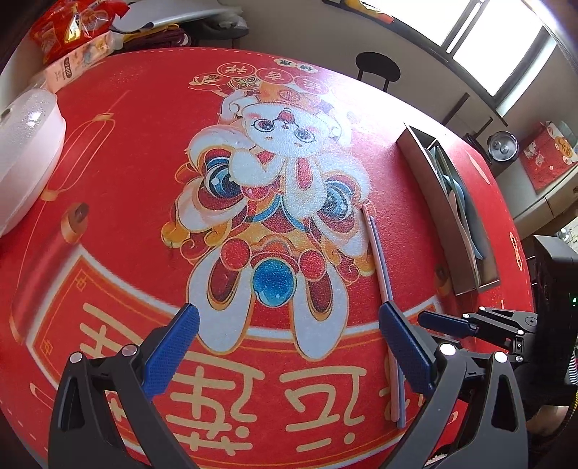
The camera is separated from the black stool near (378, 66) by 0.701 meters.
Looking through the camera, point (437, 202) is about 0.252 meters away.
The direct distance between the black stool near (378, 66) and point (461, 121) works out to 0.910 meters.
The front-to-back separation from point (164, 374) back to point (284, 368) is 0.080 meters.
